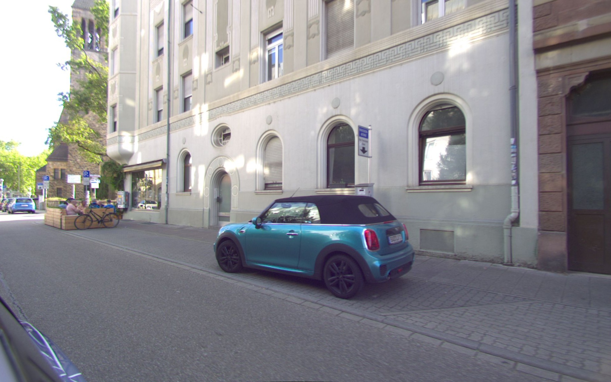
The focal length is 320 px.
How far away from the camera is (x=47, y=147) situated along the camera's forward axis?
30.9 metres

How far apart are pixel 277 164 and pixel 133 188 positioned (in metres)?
13.2

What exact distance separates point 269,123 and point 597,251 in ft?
30.1

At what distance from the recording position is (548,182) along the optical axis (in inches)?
232

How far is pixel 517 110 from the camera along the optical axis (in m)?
6.26

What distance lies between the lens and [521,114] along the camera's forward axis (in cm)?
631

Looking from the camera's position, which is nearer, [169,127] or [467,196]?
[467,196]

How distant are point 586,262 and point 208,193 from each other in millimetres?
12301

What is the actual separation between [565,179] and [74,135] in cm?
3918

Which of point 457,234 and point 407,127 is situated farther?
point 407,127

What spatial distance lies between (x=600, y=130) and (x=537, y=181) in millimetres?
1235

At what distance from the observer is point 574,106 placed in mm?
5849

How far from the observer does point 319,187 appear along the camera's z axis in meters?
9.78

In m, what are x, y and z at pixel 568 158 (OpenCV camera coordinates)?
(4.82, -0.56, 5.70)

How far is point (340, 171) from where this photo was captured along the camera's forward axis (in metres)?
11.4

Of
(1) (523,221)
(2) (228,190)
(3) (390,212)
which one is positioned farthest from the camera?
(2) (228,190)

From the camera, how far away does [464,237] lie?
6.85 meters

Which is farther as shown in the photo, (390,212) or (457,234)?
(457,234)

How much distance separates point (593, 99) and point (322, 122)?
20.1 feet

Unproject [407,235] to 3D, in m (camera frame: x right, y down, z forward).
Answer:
(1.68, 0.70, 5.01)

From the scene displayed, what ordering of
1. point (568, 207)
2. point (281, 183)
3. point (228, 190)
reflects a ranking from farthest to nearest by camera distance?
point (228, 190) > point (281, 183) > point (568, 207)

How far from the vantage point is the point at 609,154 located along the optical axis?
5543 mm

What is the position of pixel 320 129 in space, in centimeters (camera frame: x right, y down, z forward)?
(61, -180, 978)
